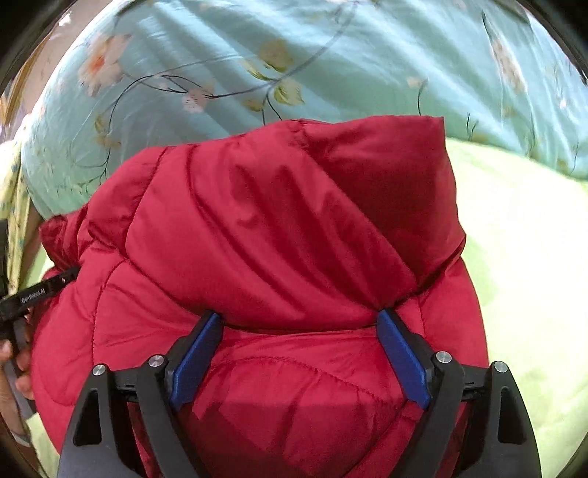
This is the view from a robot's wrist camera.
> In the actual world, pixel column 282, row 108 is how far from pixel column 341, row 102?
6.3cm
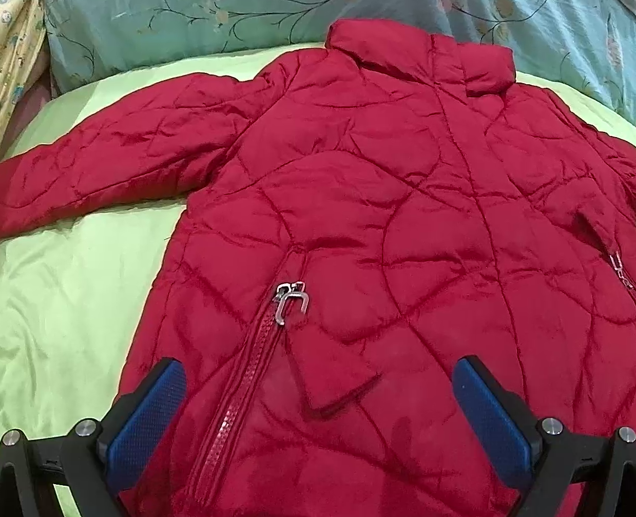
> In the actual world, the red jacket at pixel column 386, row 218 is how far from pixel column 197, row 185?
16.4cm
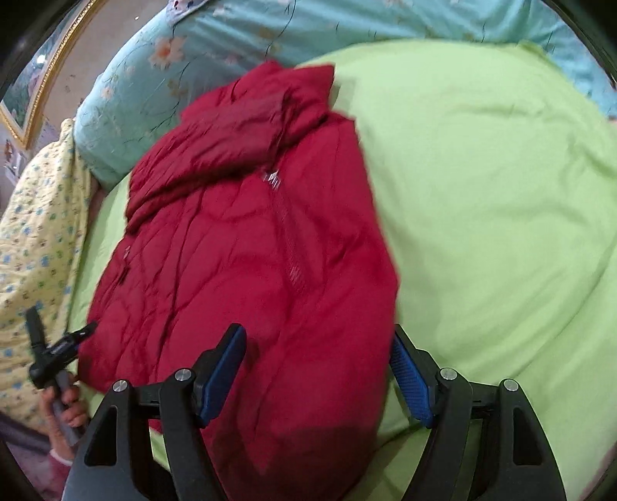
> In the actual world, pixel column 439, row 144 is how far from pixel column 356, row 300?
18.3cm
